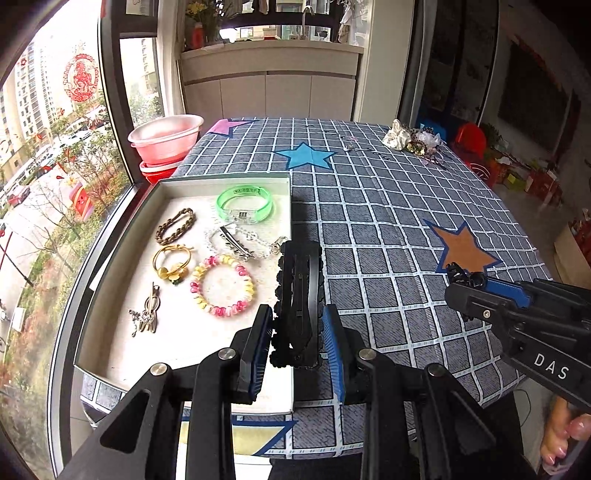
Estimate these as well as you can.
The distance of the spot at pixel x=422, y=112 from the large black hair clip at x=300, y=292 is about 197.2cm.
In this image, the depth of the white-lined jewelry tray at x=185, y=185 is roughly 30.9cm.
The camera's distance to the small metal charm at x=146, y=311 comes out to 19.3cm.
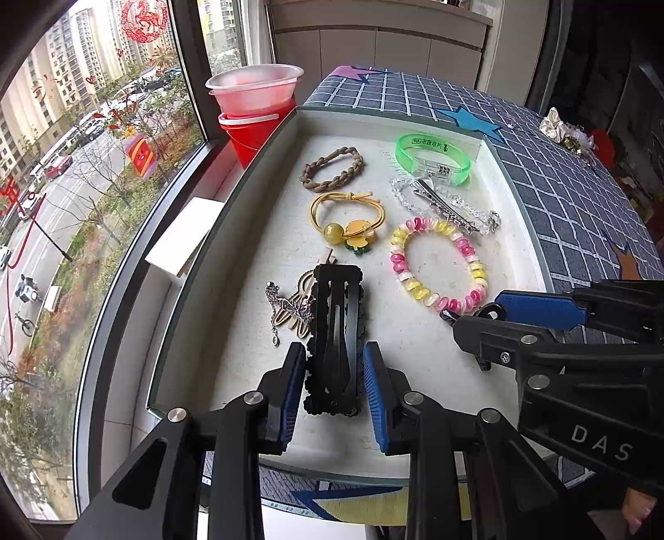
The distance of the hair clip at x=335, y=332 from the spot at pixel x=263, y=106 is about 98.8cm.
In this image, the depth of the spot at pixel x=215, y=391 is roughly 12.2cm.
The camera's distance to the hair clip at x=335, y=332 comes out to 12.8cm.
